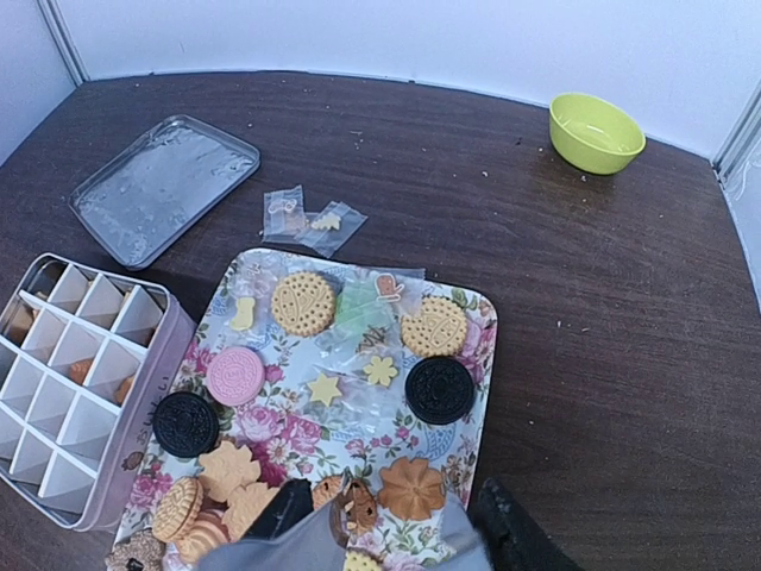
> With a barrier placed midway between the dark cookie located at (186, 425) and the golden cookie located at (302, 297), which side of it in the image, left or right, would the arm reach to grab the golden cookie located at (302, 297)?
Right
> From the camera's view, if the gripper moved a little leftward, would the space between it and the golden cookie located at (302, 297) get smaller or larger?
Smaller
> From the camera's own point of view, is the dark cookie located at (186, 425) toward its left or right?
Left
